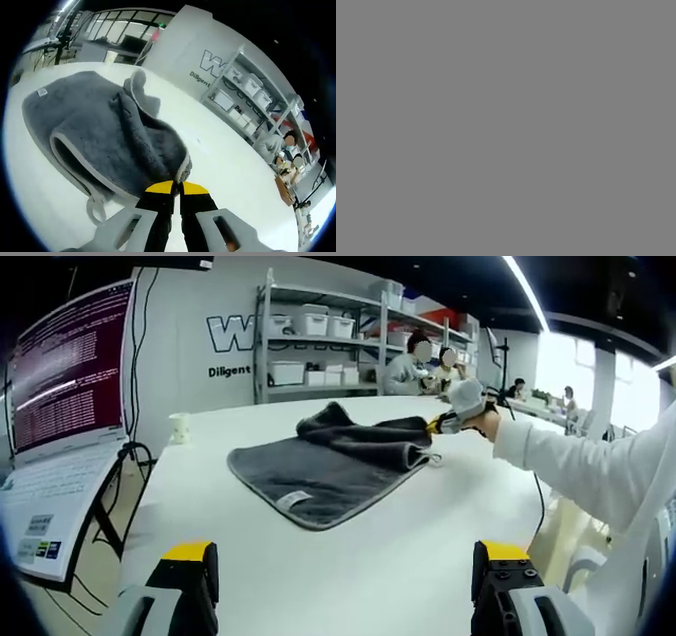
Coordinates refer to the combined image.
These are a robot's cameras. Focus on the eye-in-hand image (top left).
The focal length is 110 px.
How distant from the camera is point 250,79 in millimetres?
1395

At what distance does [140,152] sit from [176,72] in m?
2.584

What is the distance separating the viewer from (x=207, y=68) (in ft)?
6.944

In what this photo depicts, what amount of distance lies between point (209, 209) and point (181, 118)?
0.392 meters

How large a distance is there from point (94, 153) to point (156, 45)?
282.8 cm

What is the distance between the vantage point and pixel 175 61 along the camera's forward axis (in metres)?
2.215

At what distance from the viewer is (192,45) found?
6.402ft

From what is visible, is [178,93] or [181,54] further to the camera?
[181,54]

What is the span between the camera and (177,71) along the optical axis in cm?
231.5

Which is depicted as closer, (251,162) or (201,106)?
(251,162)

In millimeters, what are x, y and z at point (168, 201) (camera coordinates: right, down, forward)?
(-4, 51, 68)

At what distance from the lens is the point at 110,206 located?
102 mm

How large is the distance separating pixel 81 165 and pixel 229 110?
2.381m

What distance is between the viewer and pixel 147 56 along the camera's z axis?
7.275 ft

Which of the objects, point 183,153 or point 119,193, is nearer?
point 119,193

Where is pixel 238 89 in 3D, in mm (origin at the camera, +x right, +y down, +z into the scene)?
(1450, -924, 2075)

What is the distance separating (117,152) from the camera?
0.476 ft
